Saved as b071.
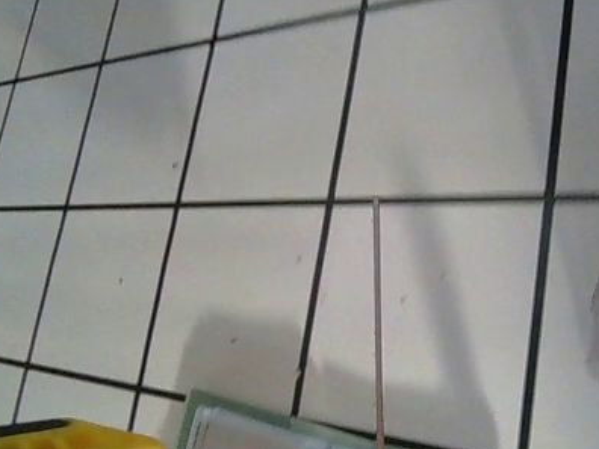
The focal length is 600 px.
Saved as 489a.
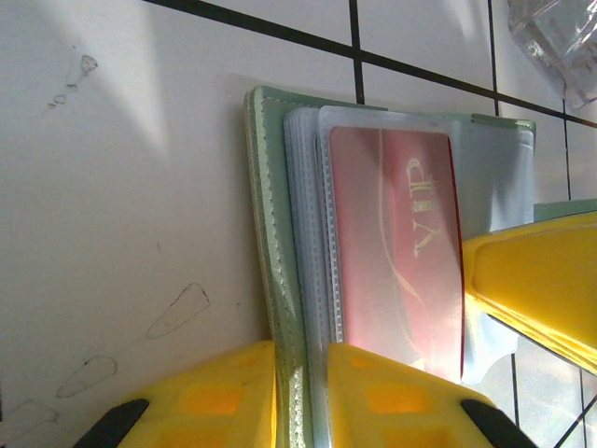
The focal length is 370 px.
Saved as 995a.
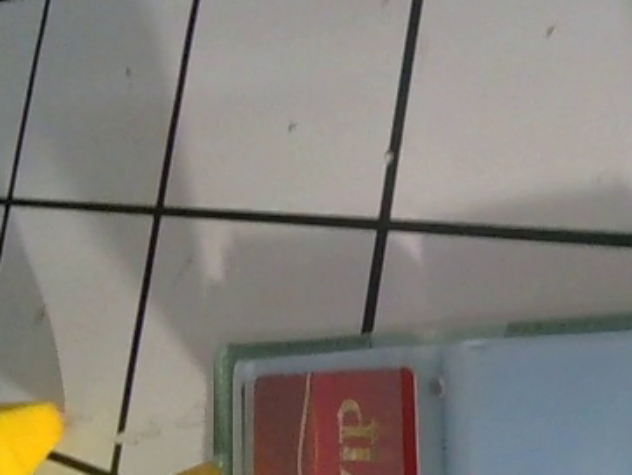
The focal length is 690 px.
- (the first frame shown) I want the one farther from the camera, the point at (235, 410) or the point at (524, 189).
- The point at (235, 410).
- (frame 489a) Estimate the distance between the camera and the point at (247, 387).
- ~7 centimetres.
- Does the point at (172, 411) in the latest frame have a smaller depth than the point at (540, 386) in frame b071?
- No.
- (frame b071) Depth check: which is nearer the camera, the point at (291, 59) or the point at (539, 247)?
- The point at (539, 247).
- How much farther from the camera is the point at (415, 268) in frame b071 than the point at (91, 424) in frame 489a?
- 17 centimetres.
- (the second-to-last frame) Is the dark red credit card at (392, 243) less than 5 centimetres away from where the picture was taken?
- No.
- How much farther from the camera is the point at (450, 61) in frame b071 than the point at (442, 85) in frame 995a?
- 6 centimetres.
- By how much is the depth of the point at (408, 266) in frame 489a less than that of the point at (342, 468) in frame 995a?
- 8 centimetres.
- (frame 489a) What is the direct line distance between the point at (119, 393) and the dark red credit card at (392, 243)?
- ~7 centimetres.
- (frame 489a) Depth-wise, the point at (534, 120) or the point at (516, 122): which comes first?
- The point at (516, 122).
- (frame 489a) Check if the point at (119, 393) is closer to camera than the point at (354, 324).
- Yes.
